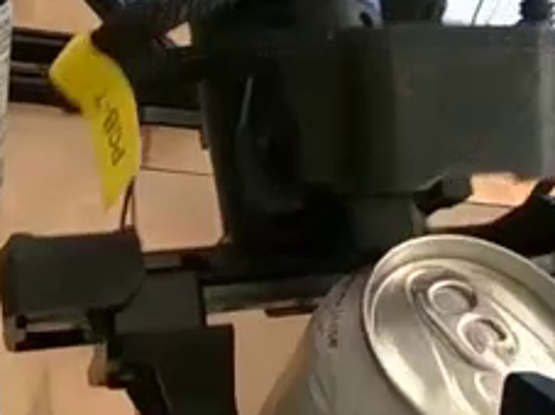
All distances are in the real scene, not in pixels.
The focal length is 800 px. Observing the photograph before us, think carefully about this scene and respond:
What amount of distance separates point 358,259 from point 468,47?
6.5cm

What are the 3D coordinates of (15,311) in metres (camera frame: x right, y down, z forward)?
(-0.058, 0.023, 0.169)

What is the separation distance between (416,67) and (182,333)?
7.9 centimetres

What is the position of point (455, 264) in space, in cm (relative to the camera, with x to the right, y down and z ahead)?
(4.5, 1.5, 20.7)

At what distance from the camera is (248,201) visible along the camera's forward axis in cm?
21.3

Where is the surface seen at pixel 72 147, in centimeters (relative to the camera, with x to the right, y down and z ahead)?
(-15.2, -4.4, 57.6)

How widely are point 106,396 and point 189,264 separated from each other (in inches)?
10.28

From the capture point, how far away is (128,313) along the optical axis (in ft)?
0.595

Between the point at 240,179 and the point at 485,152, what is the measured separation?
0.218 feet

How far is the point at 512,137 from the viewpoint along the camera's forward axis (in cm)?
17.7

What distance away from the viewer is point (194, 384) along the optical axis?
187 mm

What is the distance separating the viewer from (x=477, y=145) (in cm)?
17.6

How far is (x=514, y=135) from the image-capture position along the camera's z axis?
0.580 feet

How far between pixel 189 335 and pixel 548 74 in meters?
0.098

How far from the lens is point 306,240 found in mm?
215

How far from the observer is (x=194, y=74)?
0.220 metres

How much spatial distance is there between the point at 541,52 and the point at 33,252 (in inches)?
4.64

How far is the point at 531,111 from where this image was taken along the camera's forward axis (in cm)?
17.7
